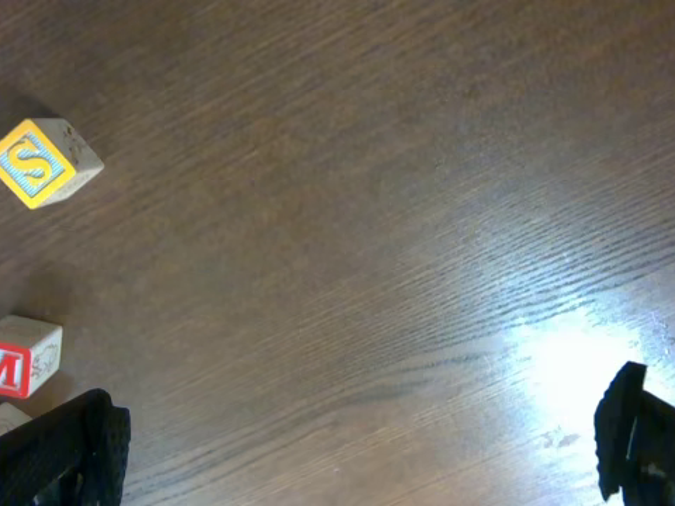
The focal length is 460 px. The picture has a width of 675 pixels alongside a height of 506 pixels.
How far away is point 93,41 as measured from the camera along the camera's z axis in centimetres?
22.2

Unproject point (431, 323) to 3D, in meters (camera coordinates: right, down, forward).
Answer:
(0.056, 0.042, 0.272)

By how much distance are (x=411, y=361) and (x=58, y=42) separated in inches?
10.02

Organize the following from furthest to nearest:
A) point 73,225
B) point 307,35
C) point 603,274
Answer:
point 603,274 > point 73,225 > point 307,35

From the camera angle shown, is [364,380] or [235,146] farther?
[364,380]

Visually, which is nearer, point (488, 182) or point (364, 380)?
point (488, 182)

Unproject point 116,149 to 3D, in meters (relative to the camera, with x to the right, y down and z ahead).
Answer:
(-0.115, -0.054, 0.236)

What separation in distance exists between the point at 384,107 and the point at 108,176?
0.149 metres

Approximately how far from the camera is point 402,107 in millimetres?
237

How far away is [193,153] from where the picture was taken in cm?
23.9

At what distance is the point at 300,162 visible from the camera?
24.2 cm

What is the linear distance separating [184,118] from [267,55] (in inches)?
2.09

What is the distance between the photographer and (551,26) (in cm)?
22.9

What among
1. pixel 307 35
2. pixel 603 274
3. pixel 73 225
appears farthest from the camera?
pixel 603 274

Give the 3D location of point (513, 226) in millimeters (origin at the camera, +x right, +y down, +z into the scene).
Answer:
(100, -15, 257)

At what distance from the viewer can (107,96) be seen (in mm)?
229

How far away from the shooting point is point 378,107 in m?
0.236

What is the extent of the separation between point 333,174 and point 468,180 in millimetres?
74

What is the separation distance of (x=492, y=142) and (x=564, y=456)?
0.216 metres

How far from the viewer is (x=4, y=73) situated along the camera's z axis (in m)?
0.224

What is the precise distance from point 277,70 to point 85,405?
0.190 metres

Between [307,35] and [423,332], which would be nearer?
[307,35]

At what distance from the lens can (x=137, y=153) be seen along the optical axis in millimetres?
238
